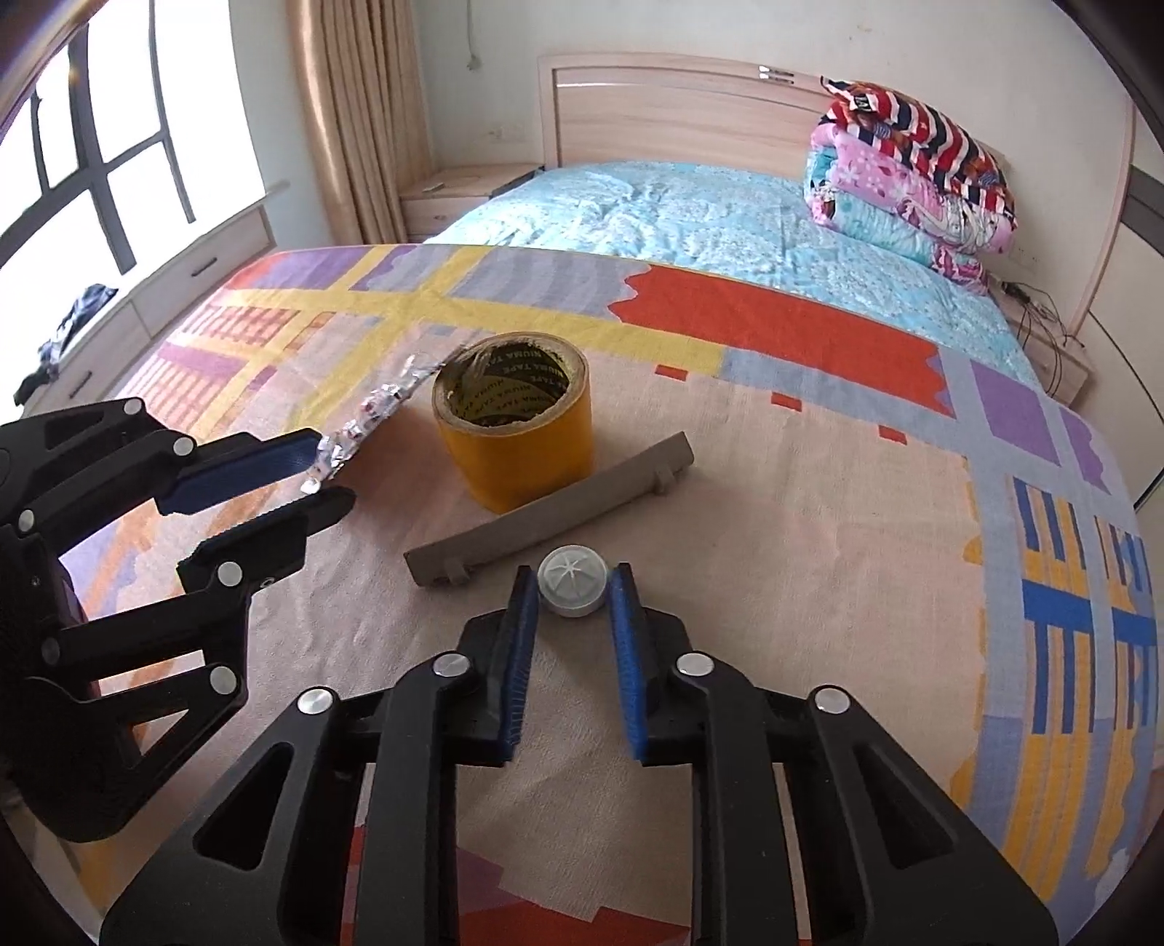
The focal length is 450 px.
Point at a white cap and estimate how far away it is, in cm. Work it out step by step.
Position in the image: (573, 581)
Endpoints: (573, 545), (573, 618)
Span in pixels = 618 - 545 = 73 px
True span: about 2.1 cm
Depth = focal length * true span / span in pixels = 450 * 2.1 / 73 = 12.9 cm
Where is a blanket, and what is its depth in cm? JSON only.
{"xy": [800, 553], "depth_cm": 13.1}
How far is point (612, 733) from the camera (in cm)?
10.4
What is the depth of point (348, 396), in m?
0.19
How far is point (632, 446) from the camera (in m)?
0.16
